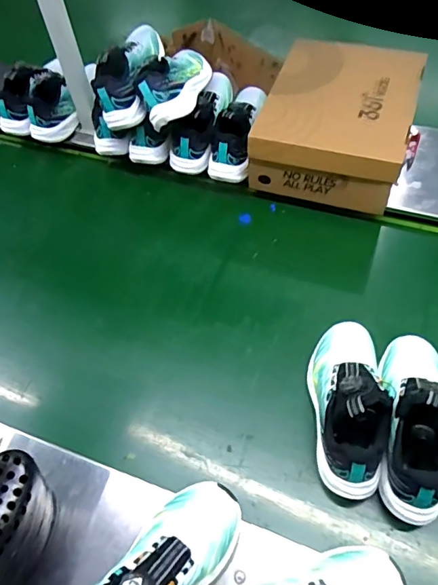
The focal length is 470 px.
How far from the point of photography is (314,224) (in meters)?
0.867

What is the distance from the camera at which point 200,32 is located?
1637 mm

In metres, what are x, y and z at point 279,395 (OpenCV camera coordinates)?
(0.086, 0.149, 0.674)

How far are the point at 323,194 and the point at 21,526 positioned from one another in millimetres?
658

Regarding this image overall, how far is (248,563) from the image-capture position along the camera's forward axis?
0.546 metres

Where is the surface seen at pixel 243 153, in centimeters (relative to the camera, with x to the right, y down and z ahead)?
(4.3, -24.7, 83.5)

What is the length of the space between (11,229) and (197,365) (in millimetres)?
448

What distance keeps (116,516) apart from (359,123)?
2.275ft

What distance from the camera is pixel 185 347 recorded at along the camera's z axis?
0.724 m

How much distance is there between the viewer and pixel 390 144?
752 mm

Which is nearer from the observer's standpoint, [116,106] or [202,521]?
[202,521]

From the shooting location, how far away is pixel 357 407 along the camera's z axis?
1.738ft

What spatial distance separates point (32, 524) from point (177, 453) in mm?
201

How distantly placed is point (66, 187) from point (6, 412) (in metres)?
0.470

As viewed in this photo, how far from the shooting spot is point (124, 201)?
937mm

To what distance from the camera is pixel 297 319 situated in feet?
2.438

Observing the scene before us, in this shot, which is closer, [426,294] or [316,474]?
[316,474]

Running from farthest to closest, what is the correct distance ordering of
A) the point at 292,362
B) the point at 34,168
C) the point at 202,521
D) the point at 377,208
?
the point at 34,168, the point at 377,208, the point at 292,362, the point at 202,521

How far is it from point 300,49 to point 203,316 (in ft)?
1.846

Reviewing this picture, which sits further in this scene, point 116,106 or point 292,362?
point 116,106

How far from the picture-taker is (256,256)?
828 millimetres

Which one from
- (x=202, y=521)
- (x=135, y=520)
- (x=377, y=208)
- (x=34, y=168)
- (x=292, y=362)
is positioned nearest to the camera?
(x=202, y=521)

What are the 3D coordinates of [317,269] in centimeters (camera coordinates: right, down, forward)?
(17.0, -3.9, 80.9)
